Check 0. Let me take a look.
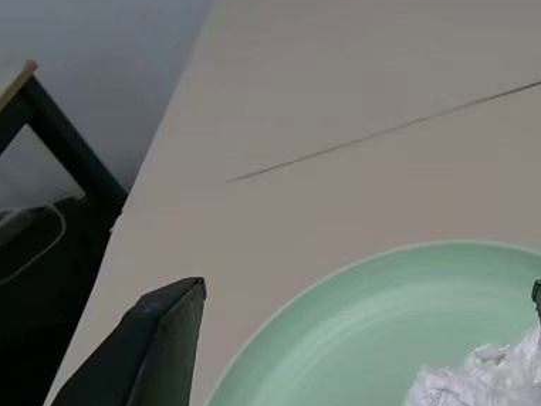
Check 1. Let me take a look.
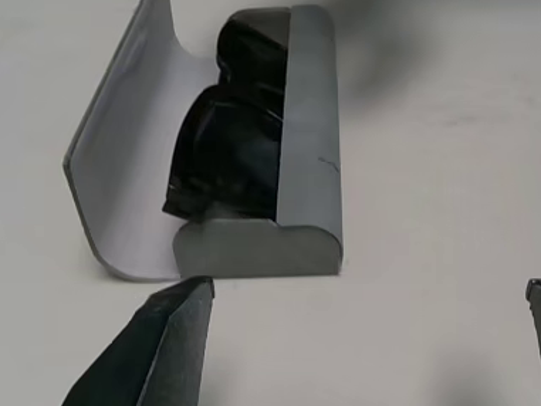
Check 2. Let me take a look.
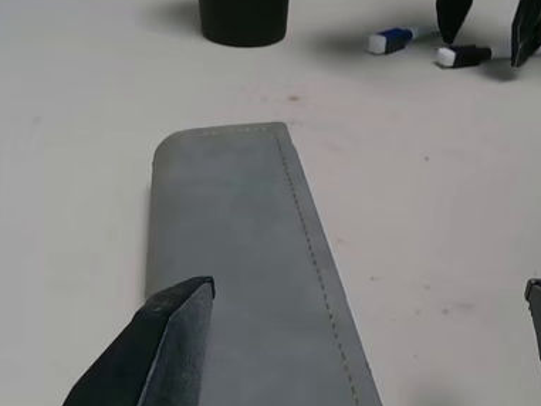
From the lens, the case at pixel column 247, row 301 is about 152 millimetres away.
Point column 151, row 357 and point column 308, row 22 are 388 millimetres apart.
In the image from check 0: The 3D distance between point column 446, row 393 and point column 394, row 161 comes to 228 millimetres.
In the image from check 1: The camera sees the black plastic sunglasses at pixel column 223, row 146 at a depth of 195 millimetres.
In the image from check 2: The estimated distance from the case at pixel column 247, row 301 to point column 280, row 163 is 71 millimetres.
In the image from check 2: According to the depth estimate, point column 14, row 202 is 234 millimetres from the camera.
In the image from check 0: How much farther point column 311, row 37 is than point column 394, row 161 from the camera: 232 millimetres.
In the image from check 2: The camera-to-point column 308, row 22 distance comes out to 435 millimetres.
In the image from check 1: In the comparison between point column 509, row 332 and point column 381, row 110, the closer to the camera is point column 509, row 332.
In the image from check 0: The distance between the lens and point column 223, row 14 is 837 millimetres.
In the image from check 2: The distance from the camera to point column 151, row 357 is 87 millimetres.
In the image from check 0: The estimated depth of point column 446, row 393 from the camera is 170 millimetres.
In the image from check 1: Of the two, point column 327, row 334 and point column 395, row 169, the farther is point column 395, row 169.
